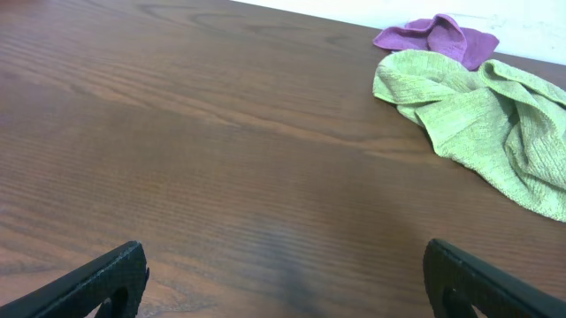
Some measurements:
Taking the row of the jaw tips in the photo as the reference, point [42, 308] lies below it.
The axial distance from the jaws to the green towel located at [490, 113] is 23.9cm.
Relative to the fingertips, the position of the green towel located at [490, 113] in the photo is higher.
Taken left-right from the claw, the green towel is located 23.3cm right.
